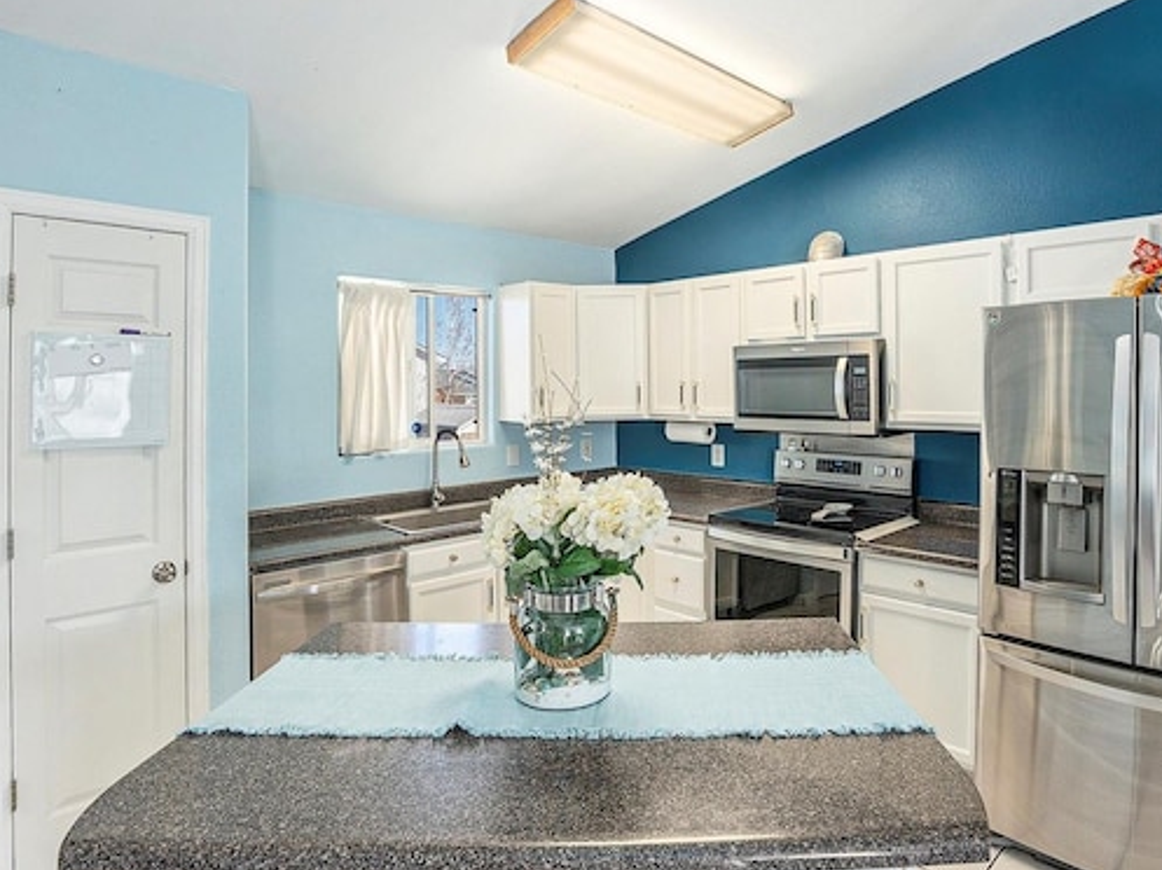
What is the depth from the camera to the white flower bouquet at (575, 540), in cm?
126.5
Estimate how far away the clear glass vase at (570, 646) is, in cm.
128.7
